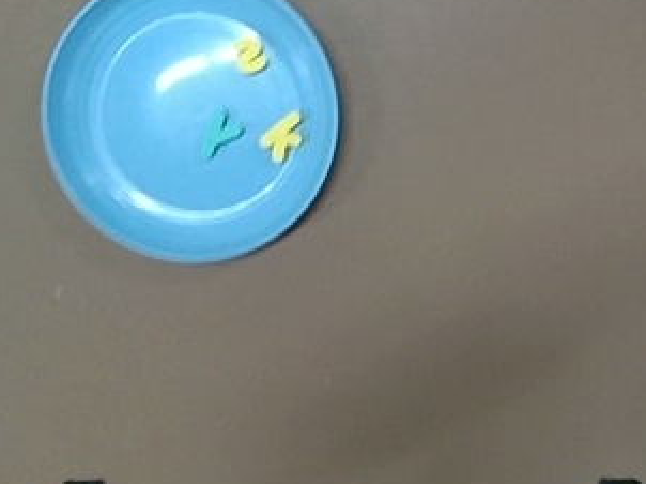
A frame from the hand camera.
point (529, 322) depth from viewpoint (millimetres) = 594
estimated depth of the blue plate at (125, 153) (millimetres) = 586
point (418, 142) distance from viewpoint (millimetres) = 577
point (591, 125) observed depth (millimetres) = 565
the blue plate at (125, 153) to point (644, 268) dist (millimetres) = 377
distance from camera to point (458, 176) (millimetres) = 579
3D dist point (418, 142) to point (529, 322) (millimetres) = 153
